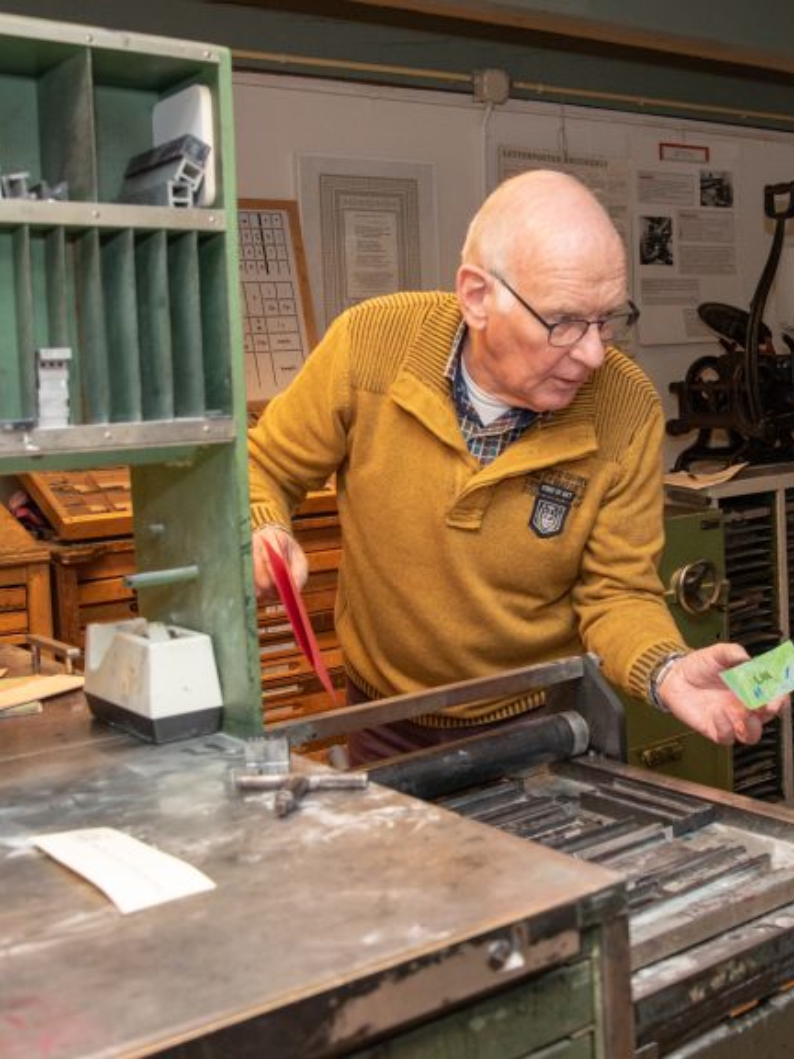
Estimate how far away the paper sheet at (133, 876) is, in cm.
110.4
